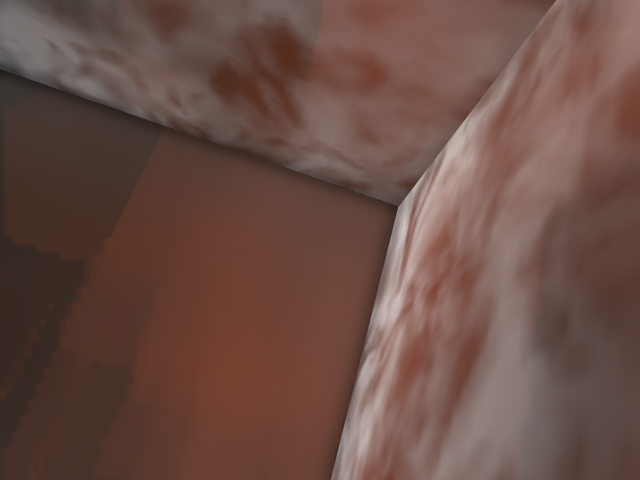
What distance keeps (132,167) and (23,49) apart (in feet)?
0.17

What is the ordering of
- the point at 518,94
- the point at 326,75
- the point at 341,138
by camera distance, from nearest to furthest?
the point at 518,94
the point at 326,75
the point at 341,138

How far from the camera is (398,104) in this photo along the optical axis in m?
0.15

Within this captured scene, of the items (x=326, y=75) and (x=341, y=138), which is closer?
(x=326, y=75)

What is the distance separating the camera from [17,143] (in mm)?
180

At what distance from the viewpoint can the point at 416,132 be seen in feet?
0.51

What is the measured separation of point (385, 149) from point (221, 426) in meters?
0.10

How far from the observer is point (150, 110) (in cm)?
18.6

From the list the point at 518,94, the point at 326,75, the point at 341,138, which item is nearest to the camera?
the point at 518,94

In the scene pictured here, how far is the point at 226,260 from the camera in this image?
178mm

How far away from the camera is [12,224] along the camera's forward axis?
169 millimetres

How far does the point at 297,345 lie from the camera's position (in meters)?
0.17

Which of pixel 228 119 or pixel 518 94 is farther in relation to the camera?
pixel 228 119

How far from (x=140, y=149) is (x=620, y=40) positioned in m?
0.16

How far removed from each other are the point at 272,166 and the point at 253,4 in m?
0.07

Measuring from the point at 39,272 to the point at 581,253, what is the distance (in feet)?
0.53

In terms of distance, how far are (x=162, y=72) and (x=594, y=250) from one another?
5.64 inches

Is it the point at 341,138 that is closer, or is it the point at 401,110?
the point at 401,110

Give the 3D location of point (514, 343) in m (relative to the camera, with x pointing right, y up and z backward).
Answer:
(0.029, -0.015, -0.075)

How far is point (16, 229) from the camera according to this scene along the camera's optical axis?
0.555 feet

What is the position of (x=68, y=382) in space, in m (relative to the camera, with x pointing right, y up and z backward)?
(-0.077, -0.044, -0.155)

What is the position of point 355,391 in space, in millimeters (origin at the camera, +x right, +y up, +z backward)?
(12, -50, -166)

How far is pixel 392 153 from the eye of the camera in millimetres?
168
